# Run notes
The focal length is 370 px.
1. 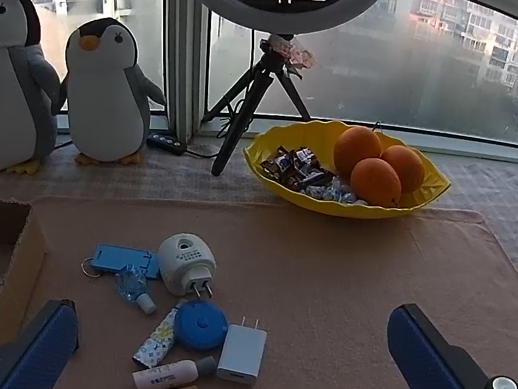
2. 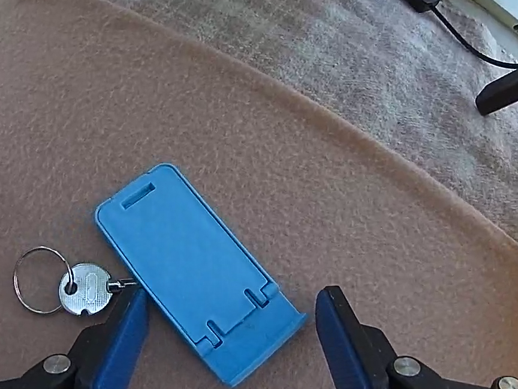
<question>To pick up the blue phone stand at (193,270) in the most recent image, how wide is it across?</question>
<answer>about 0.035 m</answer>
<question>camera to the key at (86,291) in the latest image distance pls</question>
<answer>about 0.119 m</answer>
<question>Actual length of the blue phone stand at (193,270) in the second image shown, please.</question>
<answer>about 0.077 m</answer>
